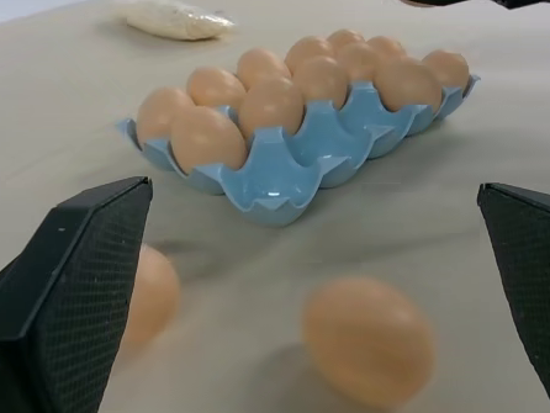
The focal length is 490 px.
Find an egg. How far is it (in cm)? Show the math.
Location: (369, 339)
Opposite edges: (317, 290), (419, 391)
Size in pixels = sqrt((419 - 317)^2 + (391 - 290)^2) = 144 px
Real size: about 4.6 cm
Depth = focal length * real size / size in pixels = 490 * 4.6 / 144 = 15.7 cm
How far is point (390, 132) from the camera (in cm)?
28.6
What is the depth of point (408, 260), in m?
0.233
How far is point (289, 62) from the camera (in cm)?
37.1
